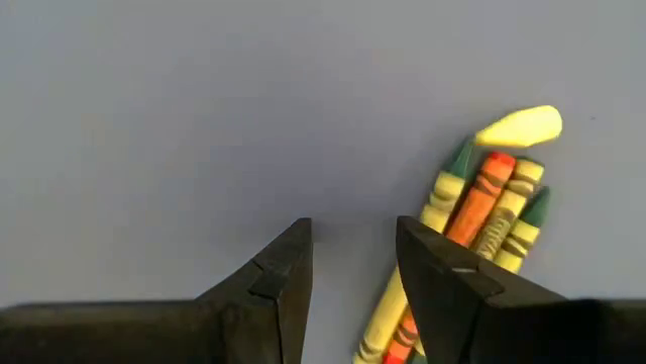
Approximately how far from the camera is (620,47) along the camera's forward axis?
4.34 inches

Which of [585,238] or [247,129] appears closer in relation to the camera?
[247,129]

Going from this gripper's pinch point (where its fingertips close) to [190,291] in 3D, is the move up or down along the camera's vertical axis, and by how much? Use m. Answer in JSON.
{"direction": "down", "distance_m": 0.020}

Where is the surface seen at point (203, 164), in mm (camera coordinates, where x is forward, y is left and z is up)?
(105, 38, 5)

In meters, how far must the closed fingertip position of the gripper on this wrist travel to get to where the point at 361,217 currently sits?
0.009

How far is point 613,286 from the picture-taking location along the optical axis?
13.3cm

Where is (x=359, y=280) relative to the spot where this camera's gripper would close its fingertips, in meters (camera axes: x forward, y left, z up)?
(0.011, -0.003, -0.018)

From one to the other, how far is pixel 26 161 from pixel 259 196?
7.1cm

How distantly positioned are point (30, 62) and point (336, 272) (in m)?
0.114

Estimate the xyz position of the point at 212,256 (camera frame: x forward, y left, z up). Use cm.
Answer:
(11.3, 3.8, -2.6)

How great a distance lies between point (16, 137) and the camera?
0.098 metres

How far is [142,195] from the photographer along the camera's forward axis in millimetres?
106

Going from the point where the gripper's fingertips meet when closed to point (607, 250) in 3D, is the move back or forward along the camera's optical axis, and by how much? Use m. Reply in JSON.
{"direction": "forward", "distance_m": 0.020}

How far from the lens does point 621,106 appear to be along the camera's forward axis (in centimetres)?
11.5

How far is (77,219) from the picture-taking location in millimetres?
105

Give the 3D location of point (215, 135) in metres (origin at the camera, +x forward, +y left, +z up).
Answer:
(0.104, 0.034, 0.014)

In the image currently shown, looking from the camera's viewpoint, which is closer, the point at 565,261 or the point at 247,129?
the point at 247,129

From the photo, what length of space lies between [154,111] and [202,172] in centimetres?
2.3

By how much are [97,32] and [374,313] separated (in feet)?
0.417

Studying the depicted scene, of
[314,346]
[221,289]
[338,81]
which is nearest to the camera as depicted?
[221,289]

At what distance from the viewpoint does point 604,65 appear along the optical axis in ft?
0.365

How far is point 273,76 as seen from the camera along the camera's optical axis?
10.1 centimetres

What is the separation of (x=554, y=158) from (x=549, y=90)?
24 millimetres

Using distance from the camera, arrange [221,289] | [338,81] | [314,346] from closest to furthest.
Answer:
[221,289] < [338,81] < [314,346]

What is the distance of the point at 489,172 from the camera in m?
0.109
